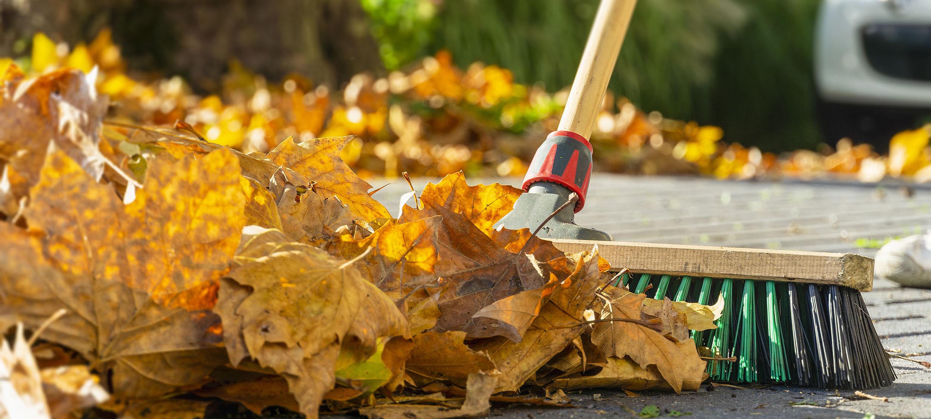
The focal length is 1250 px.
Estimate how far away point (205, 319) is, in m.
0.853
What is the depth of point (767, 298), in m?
1.119
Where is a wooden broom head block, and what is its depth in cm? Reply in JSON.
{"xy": [734, 262], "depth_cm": 112.5}
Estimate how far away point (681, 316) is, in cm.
104.1
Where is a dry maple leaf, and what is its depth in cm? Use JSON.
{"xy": [477, 272], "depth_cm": 101.3}
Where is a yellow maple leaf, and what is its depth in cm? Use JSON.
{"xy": [330, 173], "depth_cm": 110.0}
